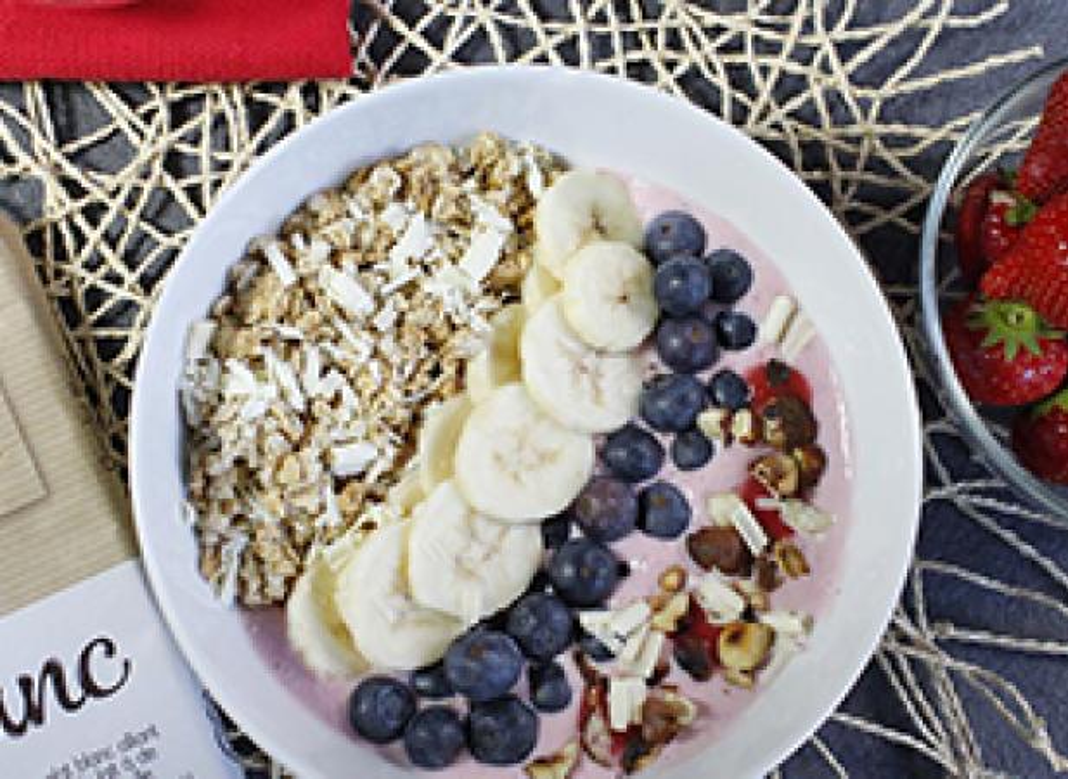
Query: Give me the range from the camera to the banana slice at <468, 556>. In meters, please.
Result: Around 0.454 meters.
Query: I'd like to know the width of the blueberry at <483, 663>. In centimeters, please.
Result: Close to 1.6 centimeters.
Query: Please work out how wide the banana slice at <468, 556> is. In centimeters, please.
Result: That'd be about 2.7 centimeters.
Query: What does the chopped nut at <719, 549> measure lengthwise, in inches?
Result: close to 0.6 inches
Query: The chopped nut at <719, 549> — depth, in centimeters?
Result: Around 45.7 centimeters.
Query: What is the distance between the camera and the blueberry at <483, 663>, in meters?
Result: I'd estimate 0.446 meters.
